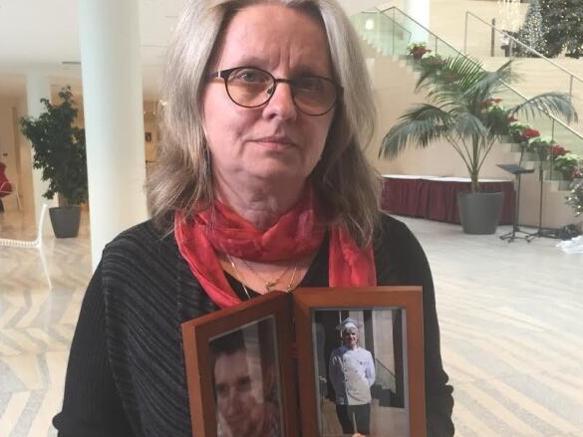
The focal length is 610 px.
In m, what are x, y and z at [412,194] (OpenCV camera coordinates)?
(2.44, -0.49, 12.56)

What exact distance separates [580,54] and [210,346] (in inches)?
689

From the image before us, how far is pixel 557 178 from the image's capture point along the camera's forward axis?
10102 millimetres

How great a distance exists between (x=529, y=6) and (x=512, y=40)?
11.6ft

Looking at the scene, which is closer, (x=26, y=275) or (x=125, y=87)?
(x=125, y=87)

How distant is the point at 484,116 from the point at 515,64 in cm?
392

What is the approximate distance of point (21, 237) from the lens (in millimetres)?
10468

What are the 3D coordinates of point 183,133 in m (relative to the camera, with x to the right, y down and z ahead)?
(-0.17, -0.13, 0.96)

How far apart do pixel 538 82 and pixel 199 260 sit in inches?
531

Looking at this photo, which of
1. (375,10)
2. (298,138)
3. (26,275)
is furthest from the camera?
(375,10)

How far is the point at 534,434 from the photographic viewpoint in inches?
118

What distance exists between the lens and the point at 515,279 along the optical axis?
639cm

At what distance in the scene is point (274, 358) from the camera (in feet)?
2.53

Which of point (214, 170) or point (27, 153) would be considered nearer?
point (214, 170)

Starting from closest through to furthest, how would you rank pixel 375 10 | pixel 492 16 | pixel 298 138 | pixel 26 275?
pixel 298 138
pixel 26 275
pixel 375 10
pixel 492 16

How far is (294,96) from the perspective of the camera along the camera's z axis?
2.78ft

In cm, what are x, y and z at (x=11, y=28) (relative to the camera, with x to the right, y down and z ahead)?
(-348, -237, 751)

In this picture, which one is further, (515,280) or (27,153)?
(27,153)

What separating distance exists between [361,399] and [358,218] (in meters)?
0.33

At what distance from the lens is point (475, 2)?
56.7 feet

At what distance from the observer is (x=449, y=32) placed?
16746 millimetres

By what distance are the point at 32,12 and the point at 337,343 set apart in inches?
274

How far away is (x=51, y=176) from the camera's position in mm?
9385
